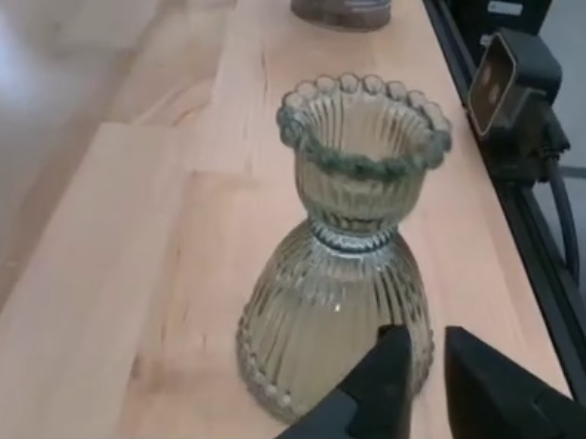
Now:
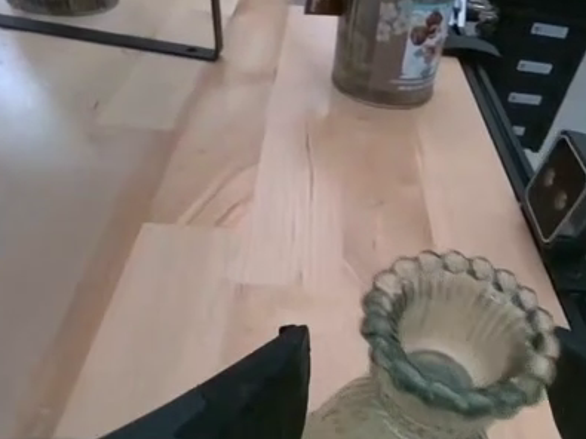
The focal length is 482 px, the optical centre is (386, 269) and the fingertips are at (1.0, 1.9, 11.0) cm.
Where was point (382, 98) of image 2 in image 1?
[337, 21]
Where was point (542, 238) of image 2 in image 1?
[480, 132]
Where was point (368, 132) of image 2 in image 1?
[323, 50]
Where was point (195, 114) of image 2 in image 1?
[155, 36]
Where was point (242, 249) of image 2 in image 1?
[196, 144]
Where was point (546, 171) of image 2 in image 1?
[484, 70]
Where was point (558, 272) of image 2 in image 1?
[496, 164]
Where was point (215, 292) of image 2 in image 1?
[169, 178]
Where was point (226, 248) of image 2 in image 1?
[181, 143]
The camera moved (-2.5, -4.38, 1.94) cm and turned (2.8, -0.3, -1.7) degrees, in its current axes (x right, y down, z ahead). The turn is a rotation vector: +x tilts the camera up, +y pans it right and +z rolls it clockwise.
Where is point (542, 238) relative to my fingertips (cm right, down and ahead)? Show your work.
Same point in image 1: (480, 132)
Lens distortion: small
With the camera's turn undone = (480, 132) rotated by (-2.8, 0.3, 1.7) degrees = (485, 160)
Parallax in y = 160 − 238 = -78 px
Pixels from centre = 160 − 269 = -109 px
Depth = (focal length × move down − pixels from centre × move ahead) ÷ parallax = (482 × (-4.38) − (-109) × 1.94) ÷ (-78) = (-2111.16 − (-211.46)) ÷ (-78) = -1899.7 ÷ (-78) = 24.4 cm
Right of the camera = (x − centre x) × depth ÷ focal length = (542 − 386) × 24.4 ÷ 482 = 7.9 cm
Down from the camera = (y − centre y) × depth ÷ focal length = (238 − 269) × 24.4 ÷ 482 = -1.6 cm
From the fingertips = (right, down, depth) − fingertips = (7.9, -1.6, 24.4) − (1.0, 1.9, 11.0) = (6.9, -3.5, 13.4) cm
Would closing now pinch that exact spot? no
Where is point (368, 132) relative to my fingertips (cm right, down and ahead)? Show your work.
Same point in image 1: (323, 50)
Lens distortion: small
With the camera's turn undone = (323, 50) rotated by (-2.8, 0.3, 1.7) degrees = (333, 76)
Parallax in y = 76 − 132 = -56 px
Pixels from centre = 76 − 269 = -193 px
Depth = (focal length × move down − pixels from centre × move ahead) ÷ parallax = (482 × (-4.38) − (-193) × 1.94) ÷ (-56) = (-2111.16 − (-374.42)) ÷ (-56) = -1736.74 ÷ (-56) = 31.0 cm
Right of the camera = (x − centre x) × depth ÷ focal length = (368 − 386) × 31.0 ÷ 482 = -1.2 cm
Down from the camera = (y − centre y) × depth ÷ focal length = (132 − 269) × 31.0 ÷ 482 = -8.8 cm
From the fingertips = (right, down, depth) − fingertips = (-1.2, -8.8, 31.0) − (1.0, 1.9, 11.0) = (-2.2, -10.7, 20.0) cm
Would closing now pinch that exact spot? no
